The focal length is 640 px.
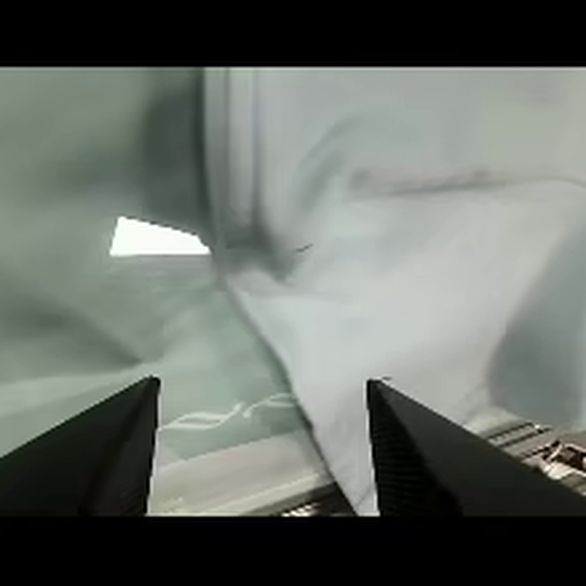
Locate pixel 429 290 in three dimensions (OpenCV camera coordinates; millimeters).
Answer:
(50, -1, 238)

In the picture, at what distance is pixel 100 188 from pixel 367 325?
0.119 m

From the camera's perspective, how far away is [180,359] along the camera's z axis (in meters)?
0.185

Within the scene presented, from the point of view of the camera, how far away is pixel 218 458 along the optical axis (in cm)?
22.9

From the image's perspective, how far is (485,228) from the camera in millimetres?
233

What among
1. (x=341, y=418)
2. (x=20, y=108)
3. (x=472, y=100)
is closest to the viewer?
(x=20, y=108)

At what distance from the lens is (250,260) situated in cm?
17.6

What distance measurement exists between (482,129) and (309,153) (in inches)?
2.55

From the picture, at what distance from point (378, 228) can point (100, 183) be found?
92 millimetres

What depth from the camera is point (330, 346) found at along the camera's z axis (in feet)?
0.736

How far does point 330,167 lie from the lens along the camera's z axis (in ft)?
0.563

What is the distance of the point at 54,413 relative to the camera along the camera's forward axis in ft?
0.560

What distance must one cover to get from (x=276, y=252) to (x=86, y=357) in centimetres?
5.8

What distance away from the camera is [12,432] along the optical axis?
0.547ft

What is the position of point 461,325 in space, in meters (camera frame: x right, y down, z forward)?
(0.070, 0.013, 0.269)

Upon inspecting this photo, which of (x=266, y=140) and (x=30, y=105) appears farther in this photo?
(x=266, y=140)

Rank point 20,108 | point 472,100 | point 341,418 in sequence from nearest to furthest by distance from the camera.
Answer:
point 20,108, point 472,100, point 341,418

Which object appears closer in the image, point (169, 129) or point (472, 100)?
point (169, 129)

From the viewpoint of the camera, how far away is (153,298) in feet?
0.541

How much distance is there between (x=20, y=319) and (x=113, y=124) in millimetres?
51

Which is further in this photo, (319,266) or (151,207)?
(319,266)

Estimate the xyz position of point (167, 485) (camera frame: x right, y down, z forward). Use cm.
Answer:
(-4.4, 6.7, 22.2)

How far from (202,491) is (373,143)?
0.142 meters
